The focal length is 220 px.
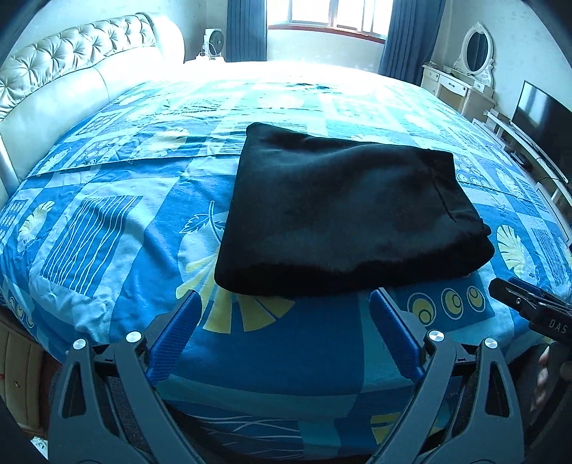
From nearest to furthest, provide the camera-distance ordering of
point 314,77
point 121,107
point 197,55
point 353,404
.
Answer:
1. point 353,404
2. point 121,107
3. point 314,77
4. point 197,55

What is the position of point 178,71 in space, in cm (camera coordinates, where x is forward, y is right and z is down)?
(105.3, -71.9, -106.3)

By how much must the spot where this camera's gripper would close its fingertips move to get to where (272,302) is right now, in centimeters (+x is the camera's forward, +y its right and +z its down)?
(4.3, -1.1, 2.5)

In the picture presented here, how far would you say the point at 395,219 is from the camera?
185 mm

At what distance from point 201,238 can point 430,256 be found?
219mm

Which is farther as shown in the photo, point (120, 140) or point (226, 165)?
point (120, 140)

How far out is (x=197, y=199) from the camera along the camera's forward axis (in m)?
0.252

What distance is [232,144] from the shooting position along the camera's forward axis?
0.346 m

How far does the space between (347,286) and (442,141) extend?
0.553 m

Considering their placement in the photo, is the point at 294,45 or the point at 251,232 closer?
the point at 251,232

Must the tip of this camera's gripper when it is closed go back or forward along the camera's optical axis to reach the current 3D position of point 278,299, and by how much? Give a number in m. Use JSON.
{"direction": "forward", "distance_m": 0.045}

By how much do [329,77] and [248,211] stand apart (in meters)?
1.000

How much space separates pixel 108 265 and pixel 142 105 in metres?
0.722

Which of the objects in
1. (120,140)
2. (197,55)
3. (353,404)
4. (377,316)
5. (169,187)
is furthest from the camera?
(197,55)

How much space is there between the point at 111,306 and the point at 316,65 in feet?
5.062

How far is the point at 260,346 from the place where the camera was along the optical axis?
149mm

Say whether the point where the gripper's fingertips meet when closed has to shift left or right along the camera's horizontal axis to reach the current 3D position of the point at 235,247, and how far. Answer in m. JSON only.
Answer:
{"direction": "left", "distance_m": 0.034}

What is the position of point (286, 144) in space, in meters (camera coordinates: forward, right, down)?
(0.253, 0.001, -0.105)

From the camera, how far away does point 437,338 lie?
0.062 meters

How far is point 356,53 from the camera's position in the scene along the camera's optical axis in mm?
2174

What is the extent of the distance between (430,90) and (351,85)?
7.680ft

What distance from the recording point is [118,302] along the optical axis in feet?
0.520

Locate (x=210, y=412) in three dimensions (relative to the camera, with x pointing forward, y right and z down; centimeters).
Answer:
(11.5, -5.7, 13.7)

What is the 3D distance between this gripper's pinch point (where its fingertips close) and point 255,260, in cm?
2.7

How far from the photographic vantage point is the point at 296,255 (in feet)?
0.488

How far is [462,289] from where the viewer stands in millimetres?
183

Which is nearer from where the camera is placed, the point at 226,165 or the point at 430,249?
the point at 430,249
